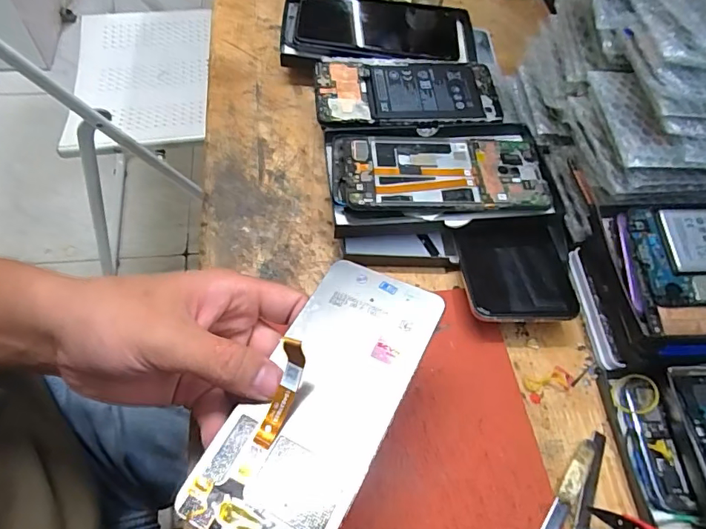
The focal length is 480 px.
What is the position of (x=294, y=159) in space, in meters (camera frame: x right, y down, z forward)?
(-0.051, -0.091, 0.422)

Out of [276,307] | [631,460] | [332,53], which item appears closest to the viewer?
[276,307]

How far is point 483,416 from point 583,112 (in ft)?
0.748

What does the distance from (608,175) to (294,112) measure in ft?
0.894

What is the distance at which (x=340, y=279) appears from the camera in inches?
11.09

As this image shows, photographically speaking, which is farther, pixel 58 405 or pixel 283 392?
pixel 58 405

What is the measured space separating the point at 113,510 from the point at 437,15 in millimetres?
571

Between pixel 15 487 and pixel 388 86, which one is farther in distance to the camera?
pixel 388 86

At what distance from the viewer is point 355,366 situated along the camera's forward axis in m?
0.253

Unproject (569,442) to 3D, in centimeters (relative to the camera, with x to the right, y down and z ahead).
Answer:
(14.0, 11.5, 31.4)

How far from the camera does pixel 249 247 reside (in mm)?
373

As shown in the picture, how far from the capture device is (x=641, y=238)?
0.314m

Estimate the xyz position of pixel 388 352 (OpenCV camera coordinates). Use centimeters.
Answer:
(1.9, 4.6, 25.4)

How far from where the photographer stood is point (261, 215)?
389 mm

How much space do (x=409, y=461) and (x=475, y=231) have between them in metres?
0.171

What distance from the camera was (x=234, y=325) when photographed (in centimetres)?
26.9

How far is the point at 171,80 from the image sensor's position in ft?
2.893

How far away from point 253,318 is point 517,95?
332 millimetres

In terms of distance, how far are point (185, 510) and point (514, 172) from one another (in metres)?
0.319

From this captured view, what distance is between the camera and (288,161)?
0.420 metres

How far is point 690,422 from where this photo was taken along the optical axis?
299mm

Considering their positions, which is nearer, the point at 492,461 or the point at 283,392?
the point at 283,392

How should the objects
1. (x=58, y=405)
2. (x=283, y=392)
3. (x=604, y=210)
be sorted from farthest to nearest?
(x=58, y=405)
(x=604, y=210)
(x=283, y=392)
